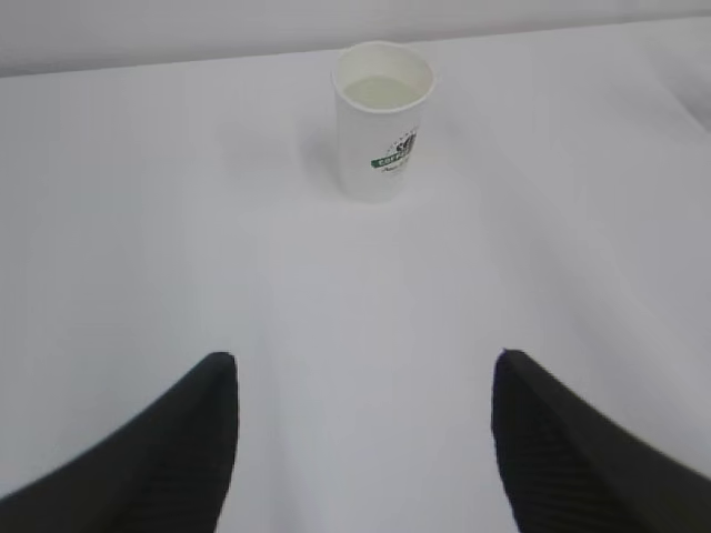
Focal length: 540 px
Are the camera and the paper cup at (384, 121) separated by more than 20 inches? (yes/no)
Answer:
no
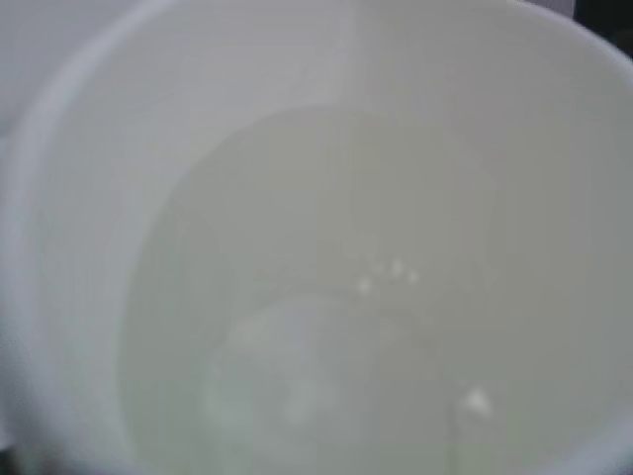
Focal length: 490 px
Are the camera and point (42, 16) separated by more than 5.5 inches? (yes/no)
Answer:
yes
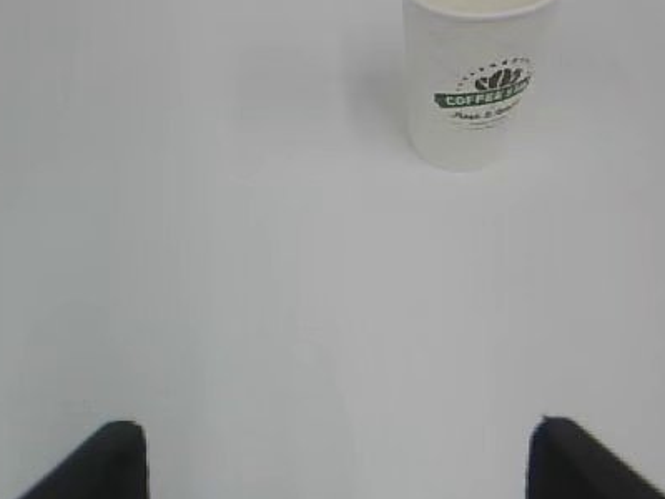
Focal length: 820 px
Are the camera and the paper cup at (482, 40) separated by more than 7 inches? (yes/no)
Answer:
yes
